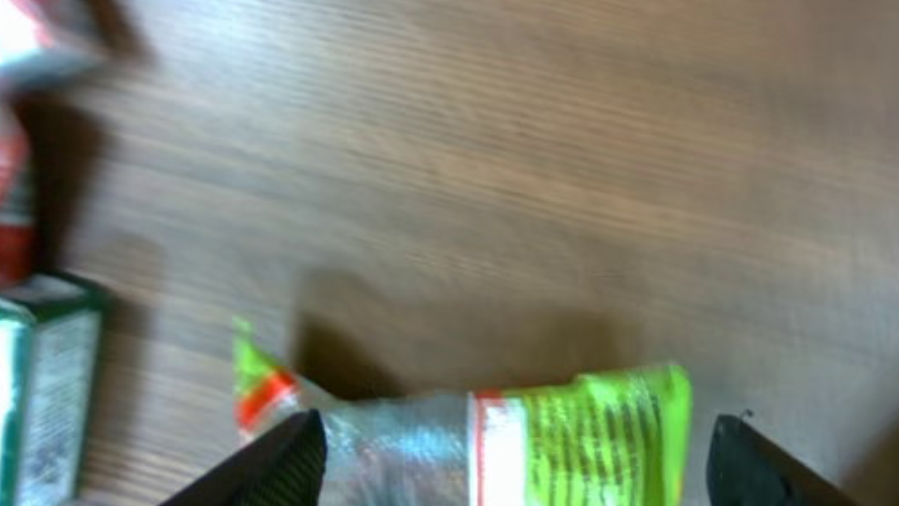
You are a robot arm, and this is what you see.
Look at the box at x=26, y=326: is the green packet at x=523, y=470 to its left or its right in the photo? right
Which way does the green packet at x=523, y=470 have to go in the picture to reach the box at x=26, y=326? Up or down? up
